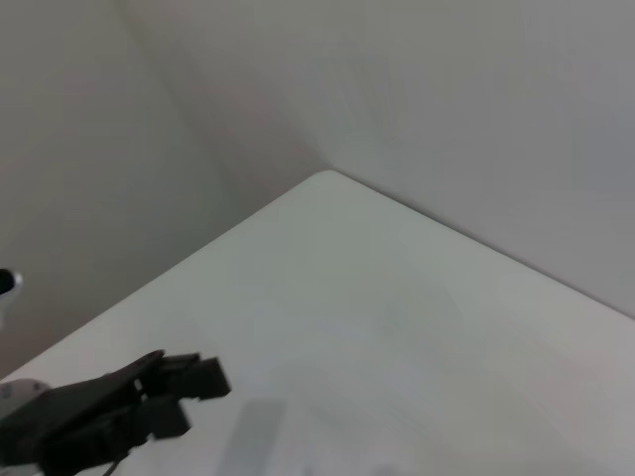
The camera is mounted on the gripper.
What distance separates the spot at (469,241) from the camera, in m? 0.620 m
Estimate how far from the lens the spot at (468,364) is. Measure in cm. 49.9 cm
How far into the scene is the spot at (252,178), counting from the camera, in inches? 45.0 in
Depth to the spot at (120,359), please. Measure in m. 0.693 m
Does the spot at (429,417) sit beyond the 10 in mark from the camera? yes
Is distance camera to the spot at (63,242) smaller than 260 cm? yes
